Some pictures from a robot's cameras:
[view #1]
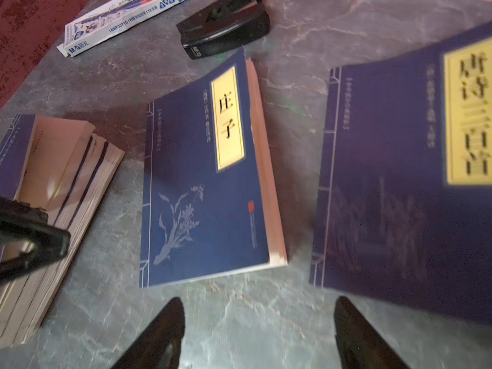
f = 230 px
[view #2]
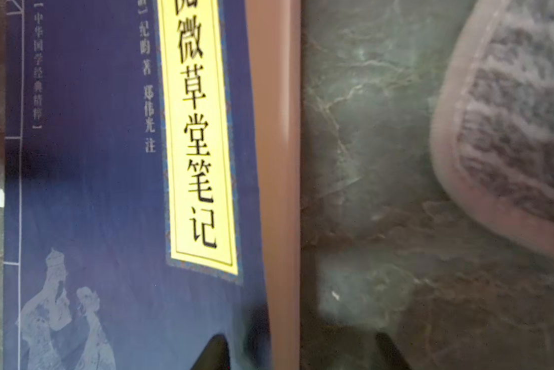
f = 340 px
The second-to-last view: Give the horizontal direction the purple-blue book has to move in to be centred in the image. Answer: left
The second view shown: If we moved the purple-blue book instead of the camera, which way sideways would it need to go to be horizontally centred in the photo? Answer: right
